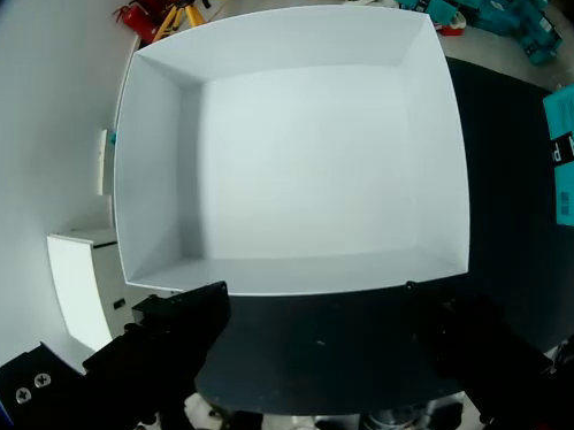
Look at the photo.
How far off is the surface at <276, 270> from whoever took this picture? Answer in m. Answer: About 0.293m
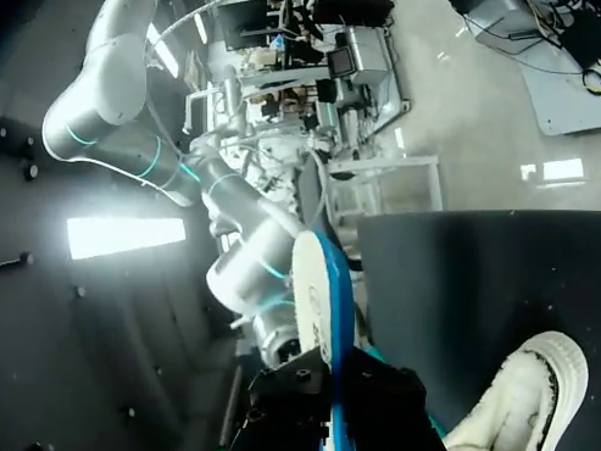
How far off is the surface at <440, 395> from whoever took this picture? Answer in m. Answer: About 0.309m
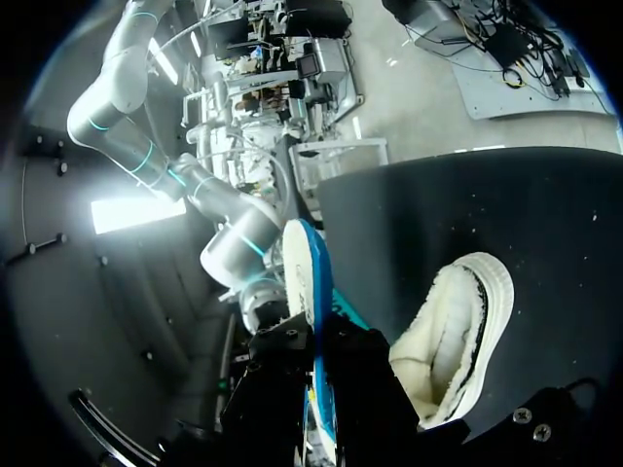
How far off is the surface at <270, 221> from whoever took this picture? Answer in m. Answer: About 0.364m
